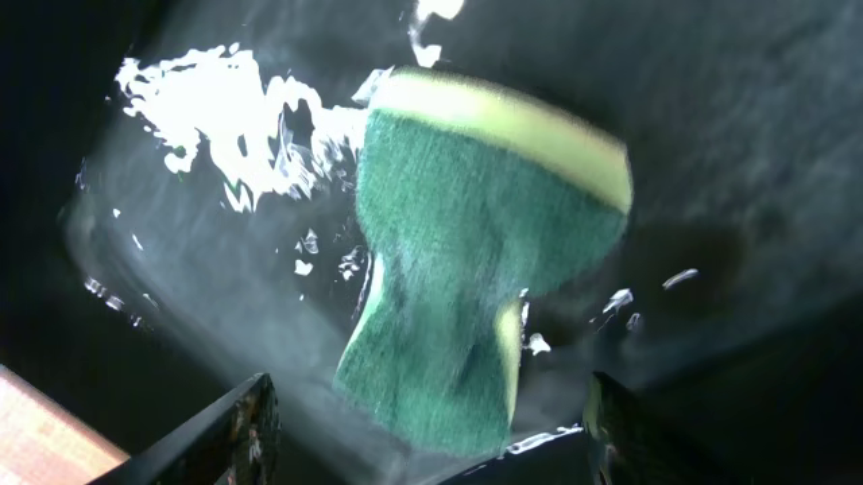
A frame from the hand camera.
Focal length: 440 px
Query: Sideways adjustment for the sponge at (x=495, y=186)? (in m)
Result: Around 0.013 meters to the right.
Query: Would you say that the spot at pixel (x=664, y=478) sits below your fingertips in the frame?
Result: Yes.
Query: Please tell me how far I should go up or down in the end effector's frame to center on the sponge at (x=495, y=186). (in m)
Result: You'd move 0.046 meters up.
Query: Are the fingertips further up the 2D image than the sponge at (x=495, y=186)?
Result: No.
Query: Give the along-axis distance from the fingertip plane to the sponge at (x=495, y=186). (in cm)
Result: I'd say 0.7 centimeters.
